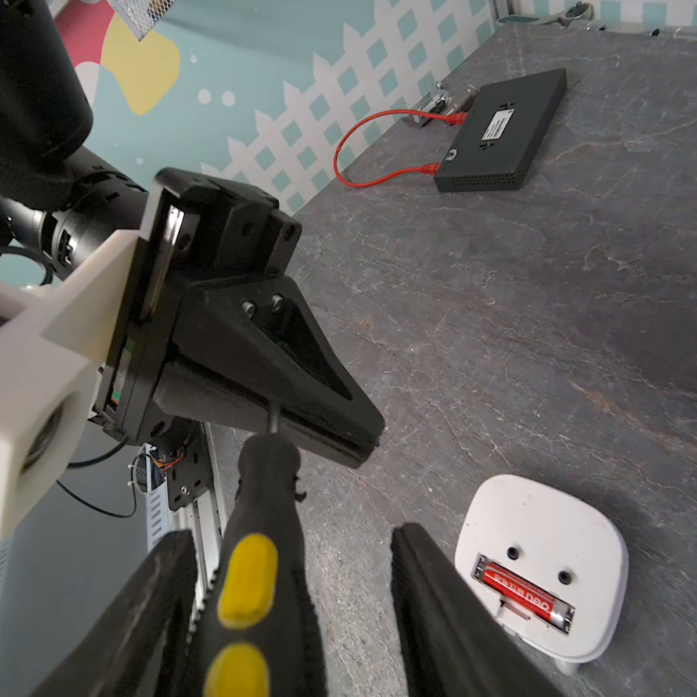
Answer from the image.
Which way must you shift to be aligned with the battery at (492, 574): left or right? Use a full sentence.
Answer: From the hand's current position, the battery at (492, 574) is to the right.
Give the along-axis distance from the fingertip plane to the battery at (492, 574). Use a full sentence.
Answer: The approach-axis offset between the TCP and the battery at (492, 574) is 109 millimetres.
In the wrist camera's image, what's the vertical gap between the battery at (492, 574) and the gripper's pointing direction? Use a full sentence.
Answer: According to the wrist camera, the battery at (492, 574) sits relative to the claw's center line at 166 millimetres down.
